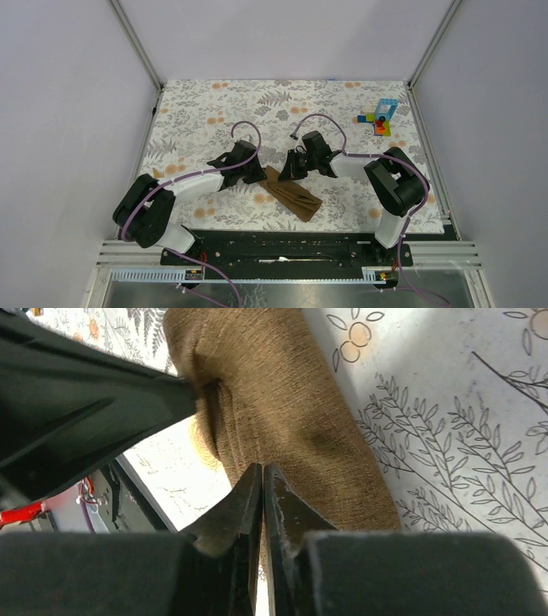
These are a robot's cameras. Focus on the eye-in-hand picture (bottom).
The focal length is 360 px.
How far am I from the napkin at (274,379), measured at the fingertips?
~0.037 m
